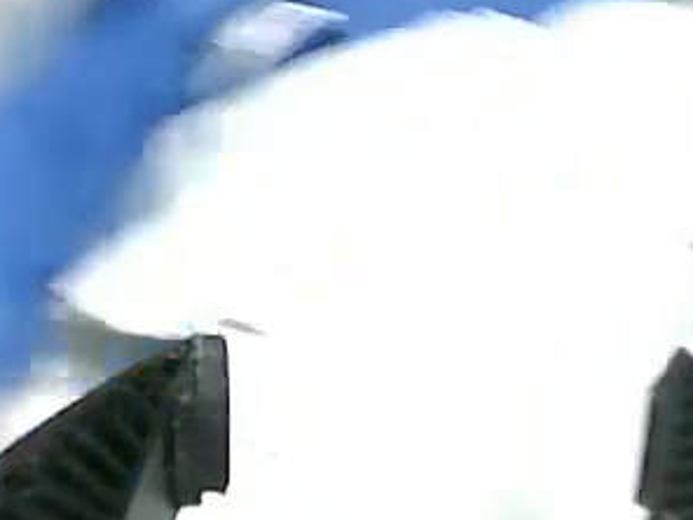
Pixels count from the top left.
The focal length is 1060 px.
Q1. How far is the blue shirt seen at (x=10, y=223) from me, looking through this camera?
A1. 28.4 cm

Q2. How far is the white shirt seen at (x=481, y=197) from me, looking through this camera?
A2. 29.9 cm

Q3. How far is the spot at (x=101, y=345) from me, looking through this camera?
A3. 28.6 cm

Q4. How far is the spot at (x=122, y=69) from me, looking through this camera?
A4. 29.5 cm

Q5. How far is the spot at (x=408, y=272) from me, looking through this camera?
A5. 29.5 cm

